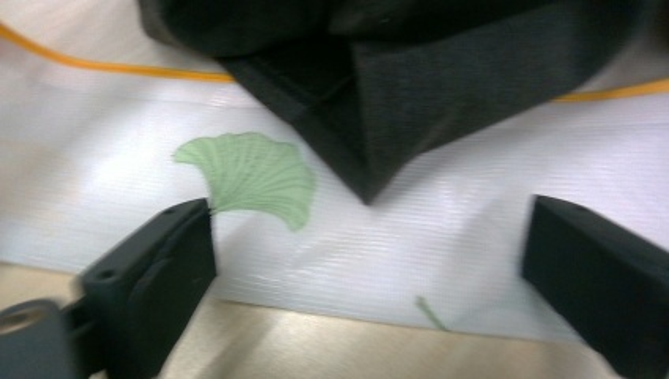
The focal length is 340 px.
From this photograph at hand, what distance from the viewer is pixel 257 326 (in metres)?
0.122

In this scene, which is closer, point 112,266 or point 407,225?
point 112,266

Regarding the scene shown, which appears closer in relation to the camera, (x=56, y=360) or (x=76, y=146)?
(x=56, y=360)

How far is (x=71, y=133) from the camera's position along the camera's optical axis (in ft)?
0.521

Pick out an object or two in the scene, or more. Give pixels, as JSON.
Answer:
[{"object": "dark garment", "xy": [379, 101]}]

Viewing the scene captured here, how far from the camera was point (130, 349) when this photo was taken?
2.48 inches

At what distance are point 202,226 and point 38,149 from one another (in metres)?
0.127

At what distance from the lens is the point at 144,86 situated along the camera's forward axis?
0.169m

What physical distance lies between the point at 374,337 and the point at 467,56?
0.322 feet

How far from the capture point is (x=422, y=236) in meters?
0.131

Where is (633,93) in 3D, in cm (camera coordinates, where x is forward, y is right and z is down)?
(14.7, 12.9, -4.1)

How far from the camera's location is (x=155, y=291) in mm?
67

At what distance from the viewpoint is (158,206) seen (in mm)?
143

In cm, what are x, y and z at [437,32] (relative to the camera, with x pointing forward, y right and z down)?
(10.5, 3.2, -4.9)

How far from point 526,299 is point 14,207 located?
20.4 cm

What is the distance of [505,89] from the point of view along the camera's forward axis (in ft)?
0.378

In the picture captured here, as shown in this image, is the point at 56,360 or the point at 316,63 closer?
the point at 56,360
